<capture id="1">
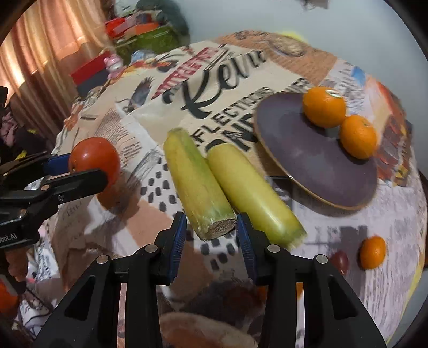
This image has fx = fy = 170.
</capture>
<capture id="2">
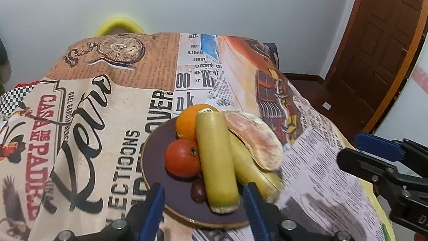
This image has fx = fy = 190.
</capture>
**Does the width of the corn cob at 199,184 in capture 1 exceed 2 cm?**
Yes

